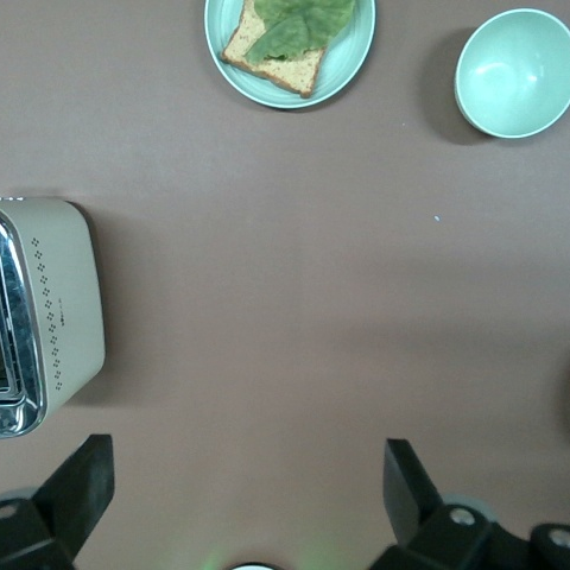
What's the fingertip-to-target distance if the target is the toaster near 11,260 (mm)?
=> Roughly 383 mm.
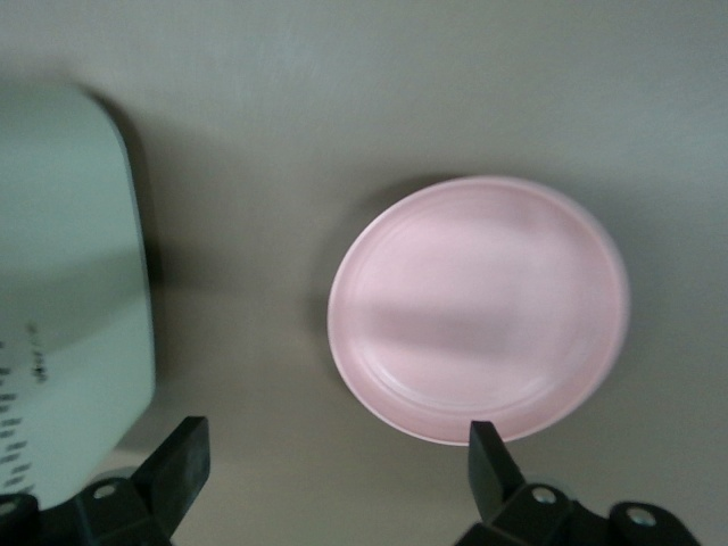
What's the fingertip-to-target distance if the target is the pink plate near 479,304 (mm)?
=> Roughly 181 mm.
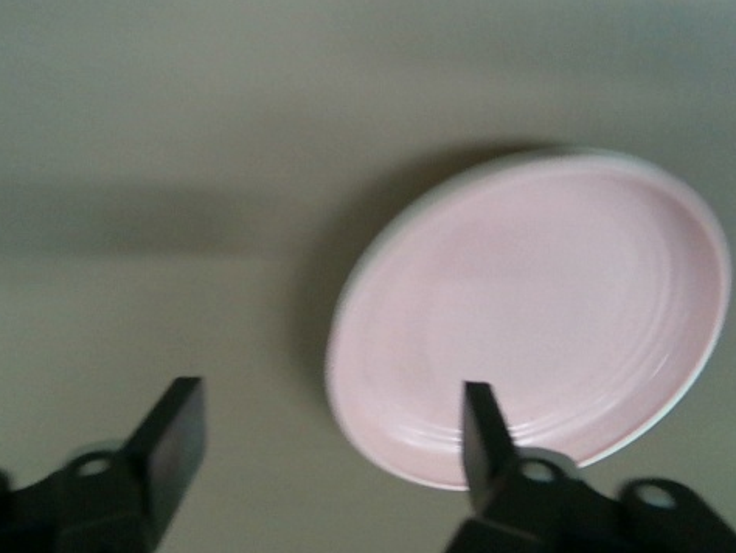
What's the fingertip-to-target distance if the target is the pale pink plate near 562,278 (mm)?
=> Roughly 169 mm.
